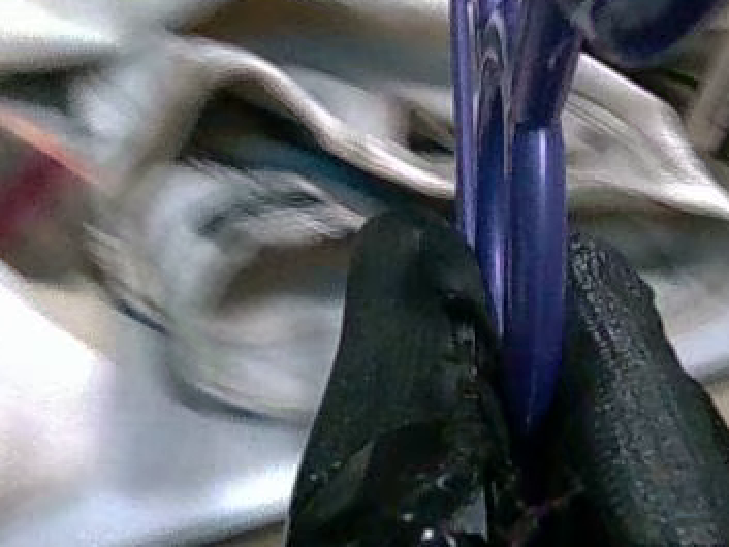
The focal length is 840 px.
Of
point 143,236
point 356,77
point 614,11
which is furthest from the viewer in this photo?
point 356,77

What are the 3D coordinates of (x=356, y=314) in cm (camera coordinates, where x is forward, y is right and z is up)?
(7.3, -0.1, -0.3)

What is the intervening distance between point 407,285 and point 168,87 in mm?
237

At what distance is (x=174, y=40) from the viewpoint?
34.9cm

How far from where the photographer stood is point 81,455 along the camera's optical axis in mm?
252

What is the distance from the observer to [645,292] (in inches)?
3.03

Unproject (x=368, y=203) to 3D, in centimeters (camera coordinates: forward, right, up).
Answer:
(29.1, 0.1, 2.5)

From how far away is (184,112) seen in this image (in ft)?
0.935

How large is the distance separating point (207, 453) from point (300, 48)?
0.586 feet

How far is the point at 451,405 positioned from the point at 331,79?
32.3 cm

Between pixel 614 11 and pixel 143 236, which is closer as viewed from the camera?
pixel 614 11

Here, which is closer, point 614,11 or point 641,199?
point 614,11

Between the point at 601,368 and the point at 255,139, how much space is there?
0.259 m

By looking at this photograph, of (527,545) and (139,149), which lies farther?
(139,149)

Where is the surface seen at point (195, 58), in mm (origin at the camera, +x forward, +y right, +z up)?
(285, -58, 73)

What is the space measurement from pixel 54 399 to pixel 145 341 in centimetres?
5.8

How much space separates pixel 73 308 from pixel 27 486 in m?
0.073

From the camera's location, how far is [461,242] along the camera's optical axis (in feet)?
0.255

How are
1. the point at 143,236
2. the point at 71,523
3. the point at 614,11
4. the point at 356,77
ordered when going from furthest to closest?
the point at 356,77 > the point at 143,236 > the point at 71,523 > the point at 614,11

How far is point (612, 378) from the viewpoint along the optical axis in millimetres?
65

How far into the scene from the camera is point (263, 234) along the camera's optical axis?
0.859 ft

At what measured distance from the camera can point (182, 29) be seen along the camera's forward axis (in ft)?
1.139

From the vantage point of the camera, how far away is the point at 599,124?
0.373 meters
